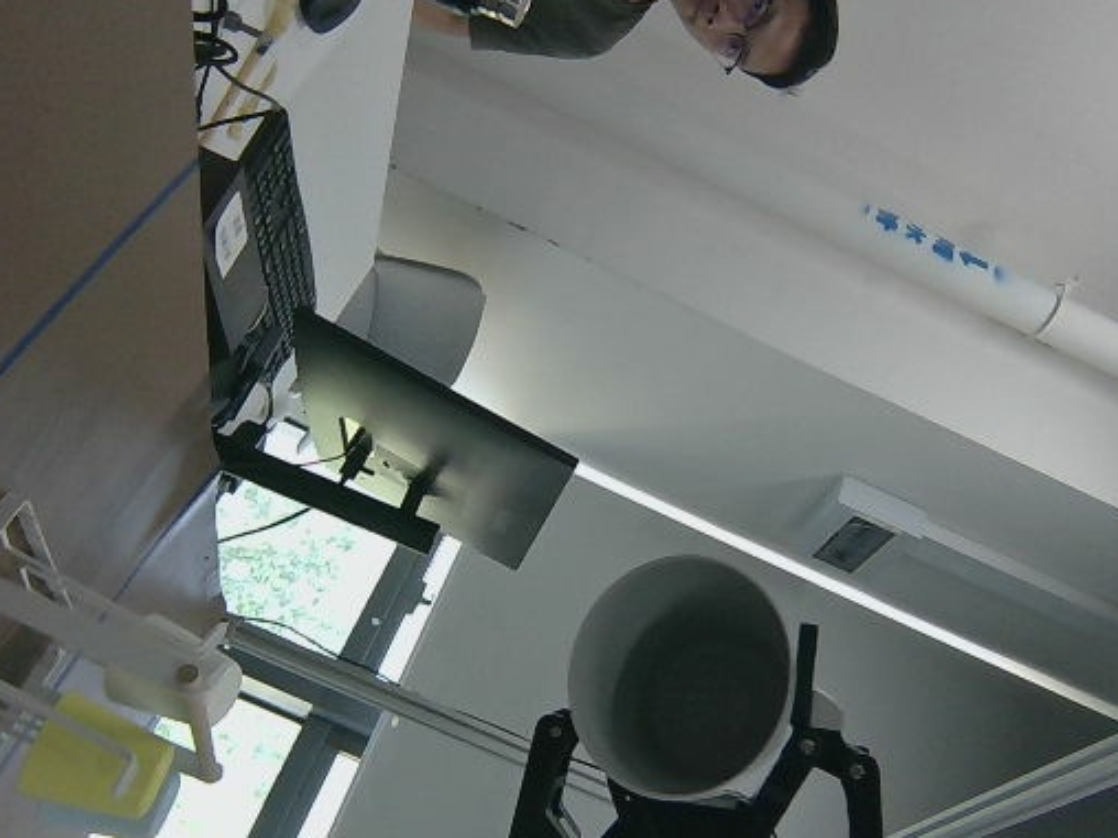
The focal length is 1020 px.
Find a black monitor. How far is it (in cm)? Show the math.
Pixel: (461, 471)
Endpoints: (305, 410), (534, 536)
Span in pixels = sqrt((534 - 305)**2 + (536 - 410)**2) = 261 px
Actual span ~ 31.2 cm
Distance = focal length * actual span / span in pixels = 1020 * 31.2 / 261 = 121.9 cm
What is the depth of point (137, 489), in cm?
89.3
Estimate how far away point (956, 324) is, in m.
2.532
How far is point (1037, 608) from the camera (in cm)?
278.7
